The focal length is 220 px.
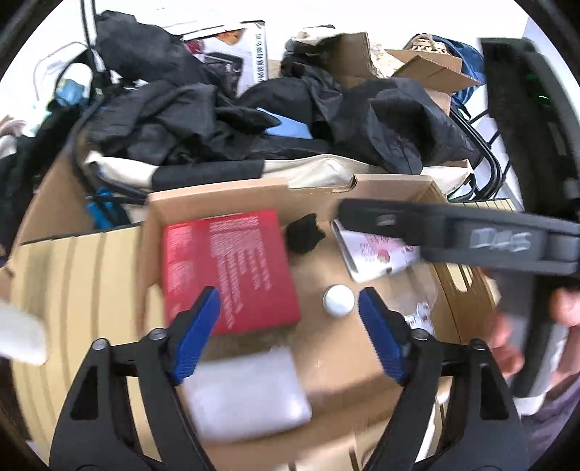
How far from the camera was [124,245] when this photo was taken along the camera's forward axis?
203mm

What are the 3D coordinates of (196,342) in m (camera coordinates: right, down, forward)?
(-0.039, 0.047, 0.081)

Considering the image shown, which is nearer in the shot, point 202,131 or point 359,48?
point 202,131

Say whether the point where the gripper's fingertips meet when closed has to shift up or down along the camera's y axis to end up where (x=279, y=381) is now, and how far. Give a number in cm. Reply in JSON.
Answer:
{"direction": "down", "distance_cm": 7.2}

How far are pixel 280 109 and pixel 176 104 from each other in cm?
24.2

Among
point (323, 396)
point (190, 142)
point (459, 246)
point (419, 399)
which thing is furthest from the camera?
point (190, 142)

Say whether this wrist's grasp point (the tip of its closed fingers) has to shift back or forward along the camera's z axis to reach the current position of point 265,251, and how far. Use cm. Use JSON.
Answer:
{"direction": "forward", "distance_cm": 5.3}

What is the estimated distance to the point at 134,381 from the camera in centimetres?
13.5

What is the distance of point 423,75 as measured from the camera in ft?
0.916

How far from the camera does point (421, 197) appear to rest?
250mm

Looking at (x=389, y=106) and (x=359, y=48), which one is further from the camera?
(x=359, y=48)

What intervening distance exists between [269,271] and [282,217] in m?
0.067

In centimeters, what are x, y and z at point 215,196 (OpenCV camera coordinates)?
(-6.0, -2.8, 17.8)

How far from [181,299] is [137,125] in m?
0.270

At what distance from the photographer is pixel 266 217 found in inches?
7.91

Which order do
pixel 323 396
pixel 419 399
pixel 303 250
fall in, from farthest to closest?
1. pixel 303 250
2. pixel 323 396
3. pixel 419 399

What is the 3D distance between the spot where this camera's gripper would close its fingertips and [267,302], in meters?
0.041

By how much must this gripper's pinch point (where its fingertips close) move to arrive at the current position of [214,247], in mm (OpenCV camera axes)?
(-61, -21, 48)

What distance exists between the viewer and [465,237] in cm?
6.4

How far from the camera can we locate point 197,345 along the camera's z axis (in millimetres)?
81

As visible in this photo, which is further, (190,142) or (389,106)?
(190,142)

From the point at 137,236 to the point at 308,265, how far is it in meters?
0.193

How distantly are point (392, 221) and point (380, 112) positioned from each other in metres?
0.216

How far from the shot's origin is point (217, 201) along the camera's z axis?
183mm

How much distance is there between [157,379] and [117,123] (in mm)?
339

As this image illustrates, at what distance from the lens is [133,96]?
23.6 centimetres

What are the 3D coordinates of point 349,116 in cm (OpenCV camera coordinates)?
(8.6, -15.9, 27.5)
